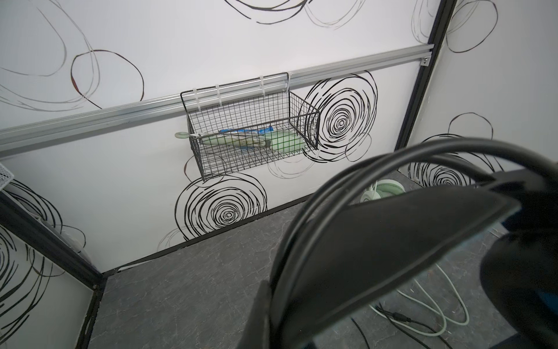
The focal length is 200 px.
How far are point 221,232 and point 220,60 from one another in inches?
20.18

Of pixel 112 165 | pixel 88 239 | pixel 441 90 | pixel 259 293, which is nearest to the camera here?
pixel 259 293

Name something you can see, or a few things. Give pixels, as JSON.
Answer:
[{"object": "whitish cable", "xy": [440, 313]}, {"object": "band", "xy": [391, 187]}]

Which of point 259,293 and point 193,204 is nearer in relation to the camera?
point 259,293

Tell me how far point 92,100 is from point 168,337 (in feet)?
1.721

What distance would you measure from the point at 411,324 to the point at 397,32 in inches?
28.62

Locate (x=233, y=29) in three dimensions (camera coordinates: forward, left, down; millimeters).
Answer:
(430, 96, -305)

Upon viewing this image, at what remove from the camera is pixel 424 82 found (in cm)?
68.8

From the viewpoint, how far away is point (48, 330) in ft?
1.479

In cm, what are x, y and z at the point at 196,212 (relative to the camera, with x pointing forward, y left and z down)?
(65.9, 27.2, 11.0)

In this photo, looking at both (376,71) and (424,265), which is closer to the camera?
(424,265)

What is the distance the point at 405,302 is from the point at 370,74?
0.611 m

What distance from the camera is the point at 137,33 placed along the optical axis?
1.244ft

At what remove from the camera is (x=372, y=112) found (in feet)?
2.335

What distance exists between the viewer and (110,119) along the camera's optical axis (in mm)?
405

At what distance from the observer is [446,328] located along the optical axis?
1.396 feet

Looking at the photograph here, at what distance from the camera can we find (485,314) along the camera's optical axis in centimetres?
43.7

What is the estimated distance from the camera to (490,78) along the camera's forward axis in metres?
0.542
